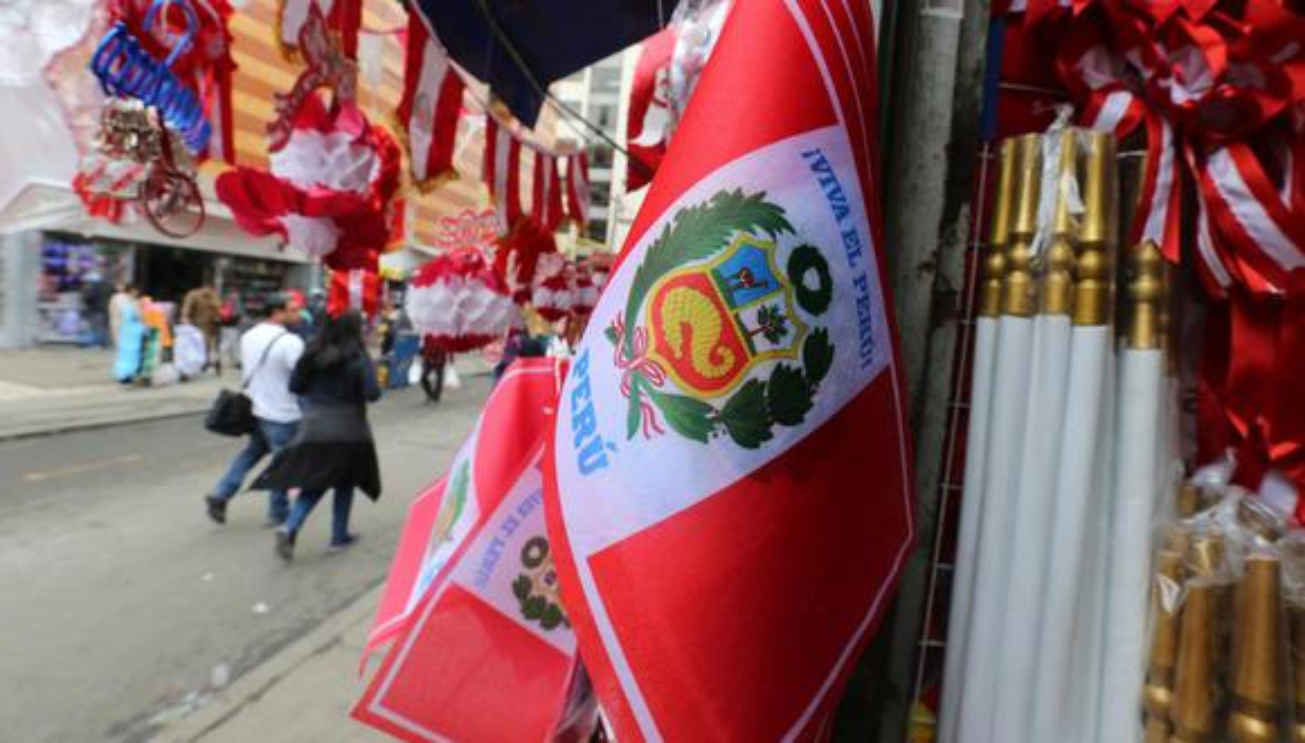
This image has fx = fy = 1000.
Depth comparison between the red and white streamer at <428, 106> and pixel <916, 287>: which is farther? Answer in JSON. Answer: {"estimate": "red and white streamer at <428, 106>"}
Checking: how far is the decorative rosette at <322, 188> from the red and white streamer at <428, 106>? I need it in inches. Answer in JSON. Answer: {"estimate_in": 8.8}
What is the depth separation between pixel <833, 618> and the decorative rosette at <322, 188>, the farther of the two? I need it in inches. Answer in JSON. Answer: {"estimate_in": 34.8}
